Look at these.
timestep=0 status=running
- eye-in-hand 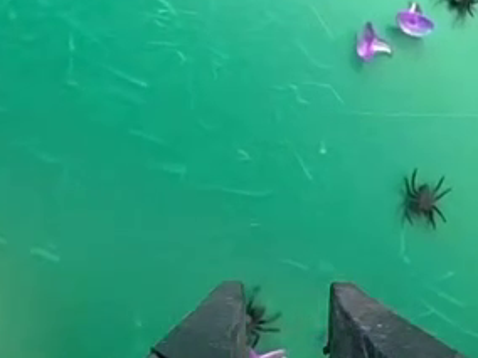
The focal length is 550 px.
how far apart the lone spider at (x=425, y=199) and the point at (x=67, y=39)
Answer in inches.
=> My estimate is 8.5 in.
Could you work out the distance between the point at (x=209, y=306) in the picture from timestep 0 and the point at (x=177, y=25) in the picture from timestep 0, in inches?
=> ~9.7 in
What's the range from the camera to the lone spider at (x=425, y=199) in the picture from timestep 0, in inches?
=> Looks like 12.5 in.
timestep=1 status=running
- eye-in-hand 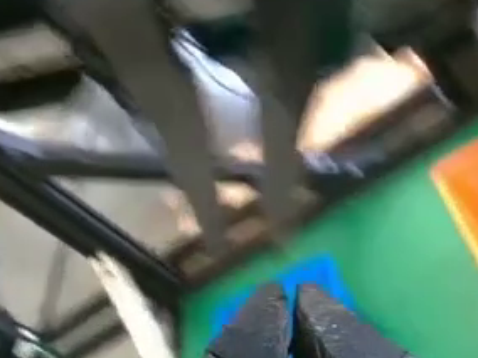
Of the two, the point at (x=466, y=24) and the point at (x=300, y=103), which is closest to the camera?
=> The point at (x=300, y=103) is closer to the camera.
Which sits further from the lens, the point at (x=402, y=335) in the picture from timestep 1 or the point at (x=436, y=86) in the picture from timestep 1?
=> The point at (x=436, y=86) in the picture from timestep 1 is further.
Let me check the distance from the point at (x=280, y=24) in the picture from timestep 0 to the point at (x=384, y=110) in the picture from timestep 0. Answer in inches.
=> Straight line: 3.1 in.
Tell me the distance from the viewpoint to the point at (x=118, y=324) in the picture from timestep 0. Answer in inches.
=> Roughly 10.4 in.
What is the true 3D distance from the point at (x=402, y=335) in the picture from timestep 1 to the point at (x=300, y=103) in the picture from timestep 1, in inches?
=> approx 11.3 in
